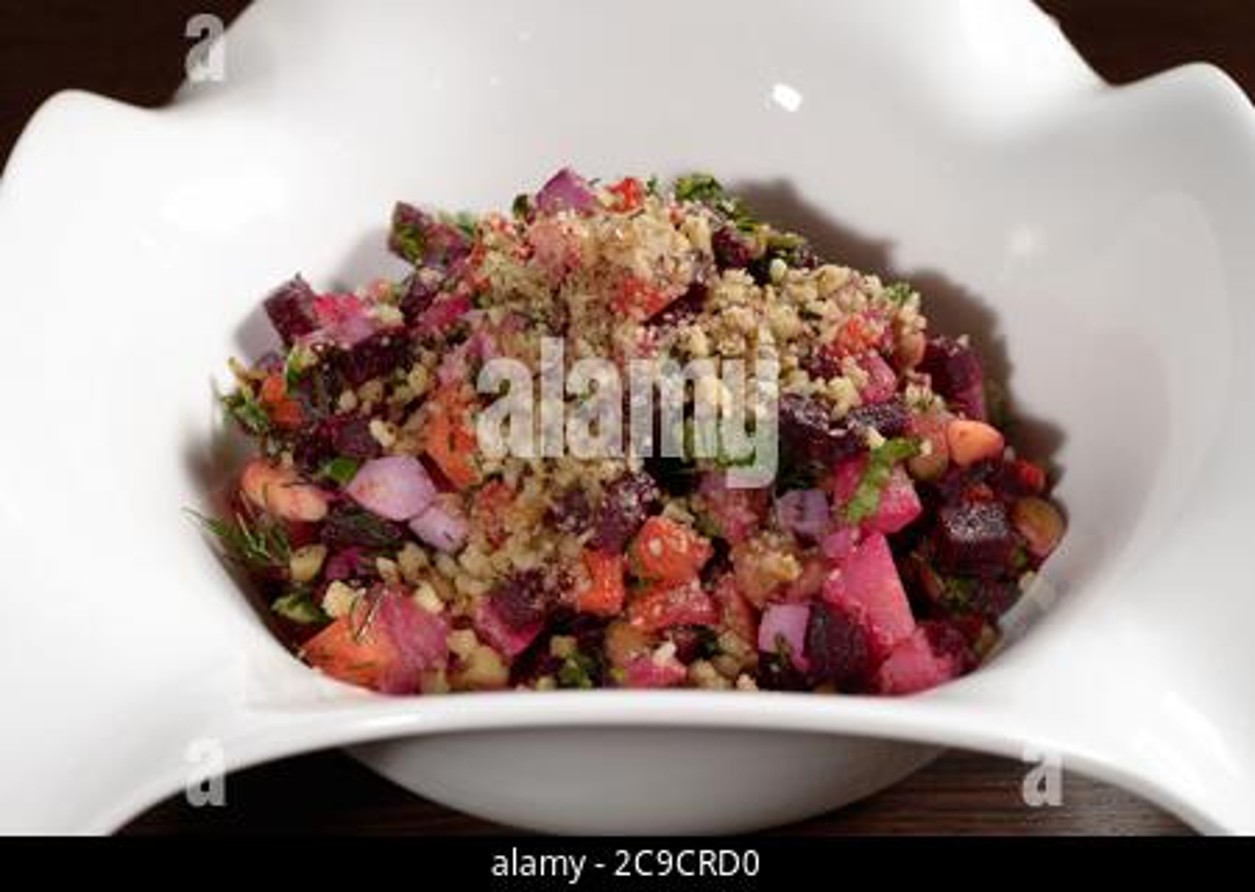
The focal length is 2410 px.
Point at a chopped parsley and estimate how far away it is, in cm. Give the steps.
Location: (877, 478)
Edges: (849, 522), (904, 439)
Apparent size = sqrt((904 - 849)^2 + (522 - 439)^2) = 100 px
Physical size ≈ 1.5 cm
Distance from the camera = focal length * physical size / apparent size = 2410 * 1.5 / 100 = 36.1 cm
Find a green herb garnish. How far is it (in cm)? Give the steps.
Location: (249, 539)
Edges: (191, 511), (291, 556)
Apparent size = sqrt((291 - 191)^2 + (556 - 511)^2) = 110 px
Physical size ≈ 1.7 cm
Distance from the camera = focal length * physical size / apparent size = 2410 * 1.7 / 110 = 37.2 cm
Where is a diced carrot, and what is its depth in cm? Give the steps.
Location: (453, 439)
Edges: (442, 391), (464, 489)
Apparent size = sqrt((464 - 442)^2 + (489 - 391)^2) = 100 px
Physical size ≈ 1.5 cm
Distance from the camera = focal length * physical size / apparent size = 2410 * 1.5 / 100 = 36.1 cm
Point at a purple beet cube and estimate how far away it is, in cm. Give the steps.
Location: (974, 539)
Edges: (935, 531), (1016, 544)
Apparent size = sqrt((1016 - 935)^2 + (544 - 531)^2) = 82 px
Physical size ≈ 1.2 cm
Distance from the camera = focal length * physical size / apparent size = 2410 * 1.2 / 82 = 35.3 cm
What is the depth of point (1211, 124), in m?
0.380
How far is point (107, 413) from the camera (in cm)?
36.0
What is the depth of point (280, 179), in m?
0.429
